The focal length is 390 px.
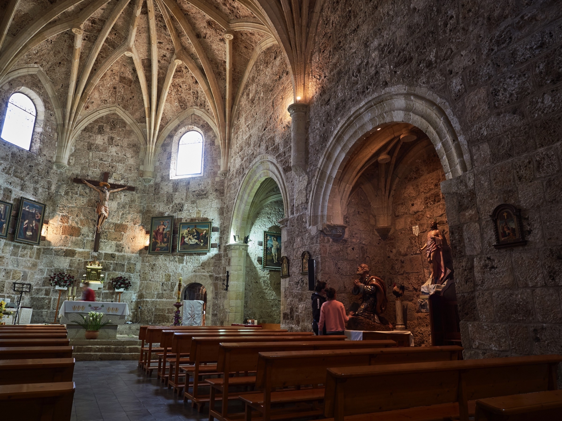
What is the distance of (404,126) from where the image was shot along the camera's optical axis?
749cm

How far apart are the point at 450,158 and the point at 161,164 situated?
12637 mm

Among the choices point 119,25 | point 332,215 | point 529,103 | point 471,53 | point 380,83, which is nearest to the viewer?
point 529,103

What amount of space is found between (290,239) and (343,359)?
19.8ft

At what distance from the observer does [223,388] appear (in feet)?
12.8

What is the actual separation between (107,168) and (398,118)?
1213 centimetres

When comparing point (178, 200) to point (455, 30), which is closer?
point (455, 30)

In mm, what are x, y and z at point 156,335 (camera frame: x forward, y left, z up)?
(7012, 2221, -2221)

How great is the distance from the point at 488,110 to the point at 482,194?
104 centimetres

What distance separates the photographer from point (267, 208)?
1461 cm

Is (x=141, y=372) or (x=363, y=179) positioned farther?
(x=363, y=179)

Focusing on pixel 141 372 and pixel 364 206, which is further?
pixel 364 206

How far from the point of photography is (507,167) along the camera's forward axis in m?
4.47

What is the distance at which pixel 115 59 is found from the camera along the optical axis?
14492 mm

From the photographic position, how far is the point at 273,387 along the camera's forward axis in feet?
10.2

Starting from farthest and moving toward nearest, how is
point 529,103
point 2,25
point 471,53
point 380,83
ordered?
point 2,25 > point 380,83 > point 471,53 > point 529,103

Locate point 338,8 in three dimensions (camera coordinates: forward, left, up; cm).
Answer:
(841, -123, 432)

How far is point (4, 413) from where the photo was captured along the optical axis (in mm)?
1852

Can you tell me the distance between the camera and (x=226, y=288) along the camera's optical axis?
510 inches

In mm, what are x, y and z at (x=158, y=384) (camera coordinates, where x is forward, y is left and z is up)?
(5969, 1851, -2635)

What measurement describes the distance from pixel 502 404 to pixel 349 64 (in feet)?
24.0

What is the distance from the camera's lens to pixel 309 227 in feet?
28.1

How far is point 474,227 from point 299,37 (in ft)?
21.7
